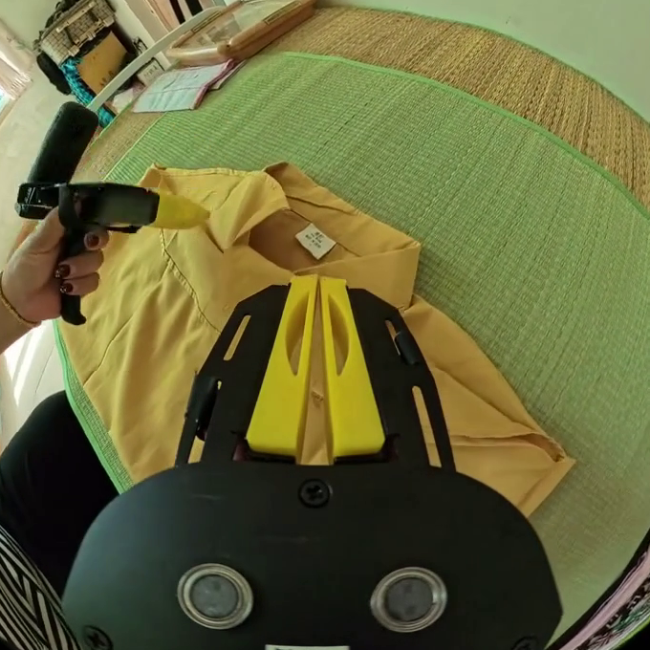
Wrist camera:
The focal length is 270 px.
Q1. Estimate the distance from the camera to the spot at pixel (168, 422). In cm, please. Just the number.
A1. 23.9

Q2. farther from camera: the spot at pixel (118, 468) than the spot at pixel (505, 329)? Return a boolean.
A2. True

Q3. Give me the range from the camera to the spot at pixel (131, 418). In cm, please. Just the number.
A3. 24.0

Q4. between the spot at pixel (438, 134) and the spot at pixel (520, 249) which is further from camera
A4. spot at pixel (438, 134)

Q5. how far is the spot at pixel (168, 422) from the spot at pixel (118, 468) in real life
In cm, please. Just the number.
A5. 11.8

